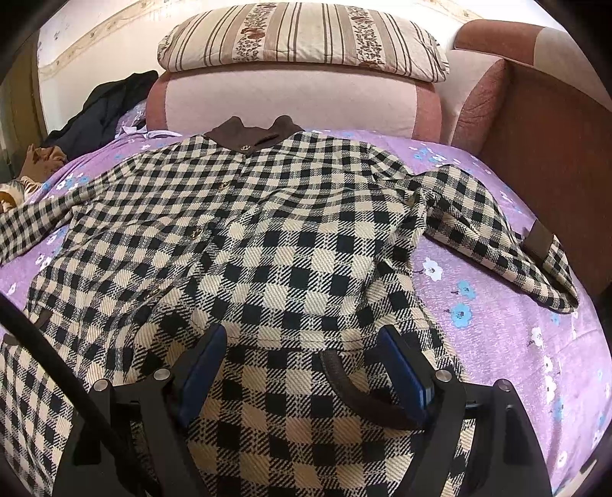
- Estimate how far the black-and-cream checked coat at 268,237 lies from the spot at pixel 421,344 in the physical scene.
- My estimate is 5.4 in.
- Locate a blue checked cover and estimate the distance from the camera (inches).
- I can't find the blue checked cover in this picture.
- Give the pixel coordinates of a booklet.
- No booklet in view, so I can't say.
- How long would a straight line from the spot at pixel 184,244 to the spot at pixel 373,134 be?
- About 18.3 in apart.
